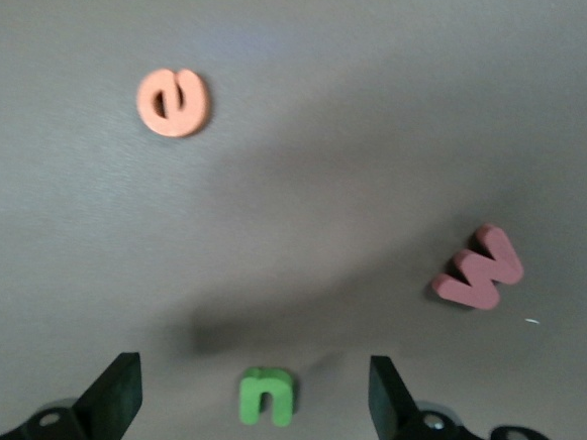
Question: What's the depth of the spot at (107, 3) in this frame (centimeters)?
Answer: 14.9

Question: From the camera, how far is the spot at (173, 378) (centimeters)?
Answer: 17.6

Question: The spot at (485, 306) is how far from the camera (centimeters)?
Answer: 16.2

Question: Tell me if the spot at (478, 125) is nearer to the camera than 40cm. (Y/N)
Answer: Y.

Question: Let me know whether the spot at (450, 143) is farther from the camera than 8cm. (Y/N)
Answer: Y.

